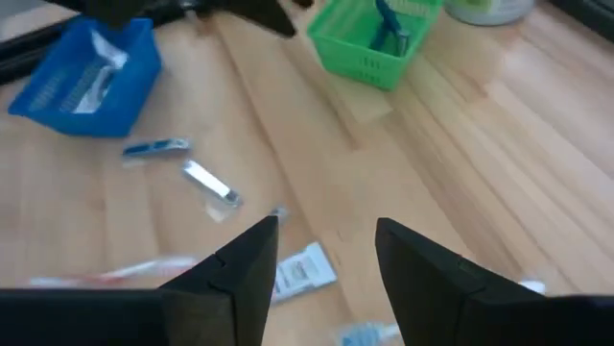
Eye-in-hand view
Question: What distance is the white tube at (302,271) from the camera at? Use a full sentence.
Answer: The range from the camera to the white tube at (302,271) is 10.1 inches.

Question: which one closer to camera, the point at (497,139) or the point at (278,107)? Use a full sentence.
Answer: When the point at (497,139) and the point at (278,107) are compared by distance to the camera, the closer is the point at (497,139).

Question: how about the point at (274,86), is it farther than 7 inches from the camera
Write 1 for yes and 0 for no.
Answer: 1

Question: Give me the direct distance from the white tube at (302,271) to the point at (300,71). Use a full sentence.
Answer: The straight-line distance between the white tube at (302,271) and the point at (300,71) is 9.4 inches.

